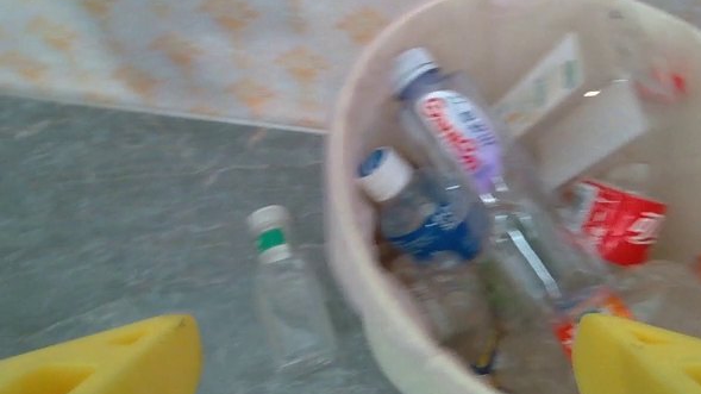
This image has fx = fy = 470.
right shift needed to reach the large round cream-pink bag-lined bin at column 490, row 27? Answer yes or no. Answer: Yes.
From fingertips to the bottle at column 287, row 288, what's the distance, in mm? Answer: Around 364 mm.
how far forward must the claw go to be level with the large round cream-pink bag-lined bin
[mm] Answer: Around 246 mm.
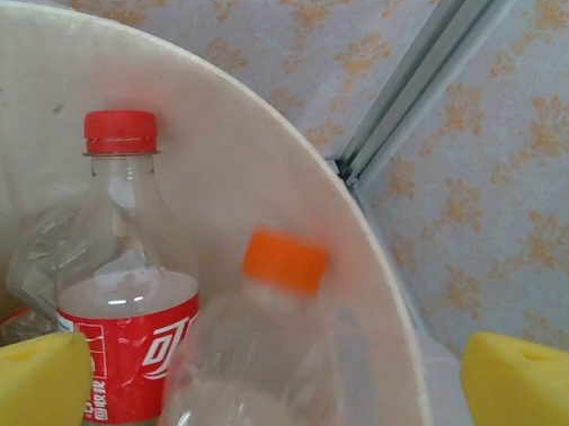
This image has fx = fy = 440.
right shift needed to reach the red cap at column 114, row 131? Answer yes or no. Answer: No.
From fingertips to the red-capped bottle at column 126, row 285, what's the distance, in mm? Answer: Around 106 mm.
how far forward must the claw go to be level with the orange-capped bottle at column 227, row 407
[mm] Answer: Around 40 mm.
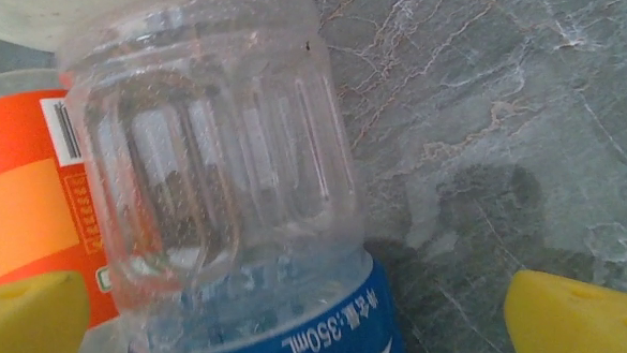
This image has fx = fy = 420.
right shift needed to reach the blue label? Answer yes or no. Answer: Yes.
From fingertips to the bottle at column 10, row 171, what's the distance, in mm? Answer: Around 93 mm.
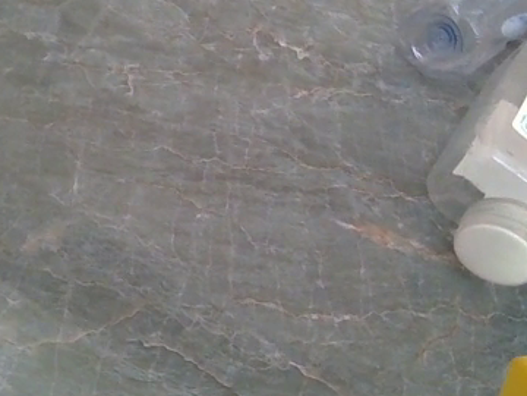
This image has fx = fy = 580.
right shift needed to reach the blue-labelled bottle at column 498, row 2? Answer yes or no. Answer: Yes.
